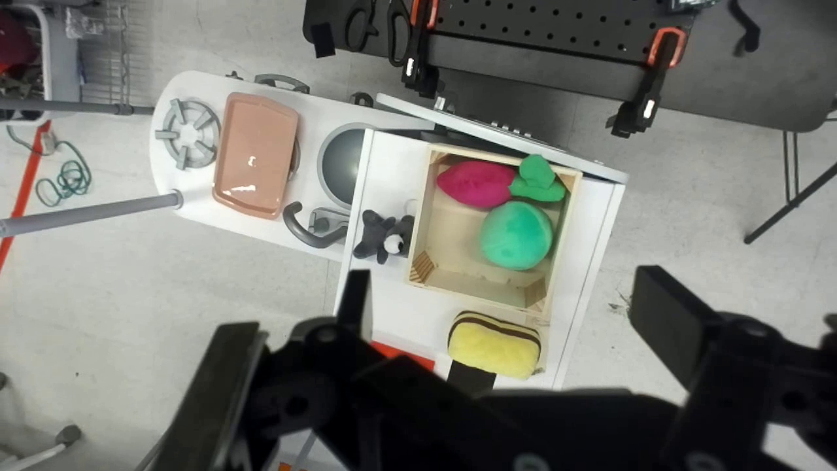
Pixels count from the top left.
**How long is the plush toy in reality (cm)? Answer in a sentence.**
The object referred to as the plush toy is roughly 9.0 centimetres long.

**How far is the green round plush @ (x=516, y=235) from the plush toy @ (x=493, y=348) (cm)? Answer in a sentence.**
distance from the green round plush to the plush toy is roughly 11.7 centimetres

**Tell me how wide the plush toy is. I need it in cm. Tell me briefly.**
The true width of the plush toy is 5.4 centimetres.

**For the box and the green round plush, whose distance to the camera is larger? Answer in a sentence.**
Comparing the green round plush and the box, the more distant object is the box.

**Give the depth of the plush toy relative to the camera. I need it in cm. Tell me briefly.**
The plush toy sits 45.7 centimetres from the camera.

